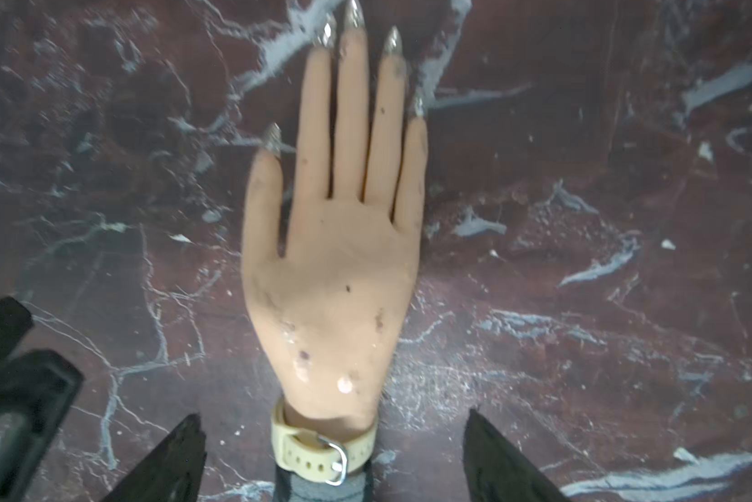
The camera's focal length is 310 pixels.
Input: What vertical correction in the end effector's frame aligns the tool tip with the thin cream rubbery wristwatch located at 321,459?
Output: down: 5.1 cm
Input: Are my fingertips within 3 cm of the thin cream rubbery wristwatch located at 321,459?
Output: no
